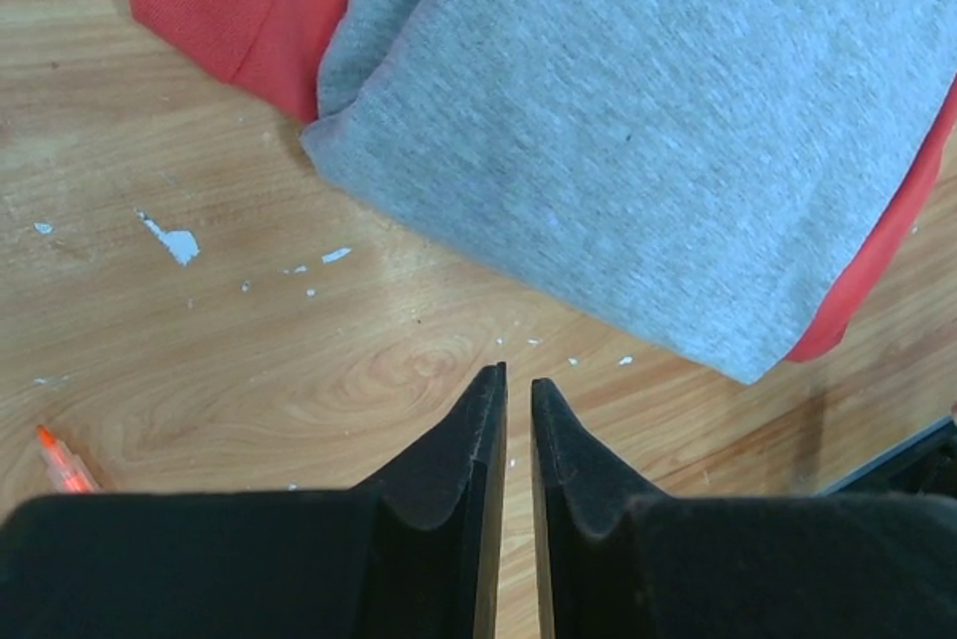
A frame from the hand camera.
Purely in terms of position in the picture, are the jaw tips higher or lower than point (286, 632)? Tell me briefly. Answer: The jaw tips are higher in the picture.
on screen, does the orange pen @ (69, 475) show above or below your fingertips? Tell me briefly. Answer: The orange pen @ (69, 475) appears below the fingertips in the image.
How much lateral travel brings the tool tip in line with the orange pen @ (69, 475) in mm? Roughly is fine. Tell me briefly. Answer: 117 millimeters left.
